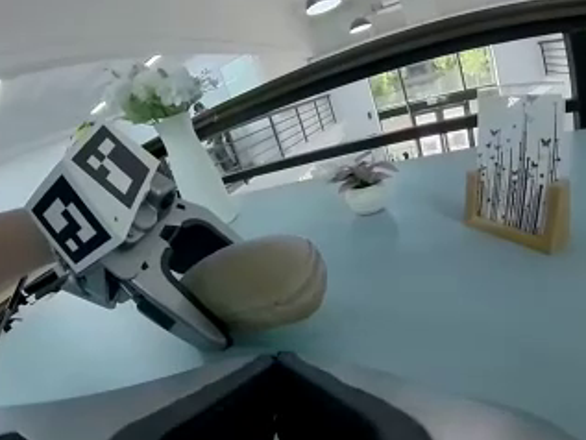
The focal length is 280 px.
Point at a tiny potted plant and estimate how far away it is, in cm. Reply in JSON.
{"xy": [363, 178], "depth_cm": 35.6}
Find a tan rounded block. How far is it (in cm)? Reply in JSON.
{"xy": [259, 283], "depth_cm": 18.8}
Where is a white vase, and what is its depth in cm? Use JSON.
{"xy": [198, 182], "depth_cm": 52.5}
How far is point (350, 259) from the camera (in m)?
0.294
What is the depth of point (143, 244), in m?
0.207
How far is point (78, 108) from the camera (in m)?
4.179
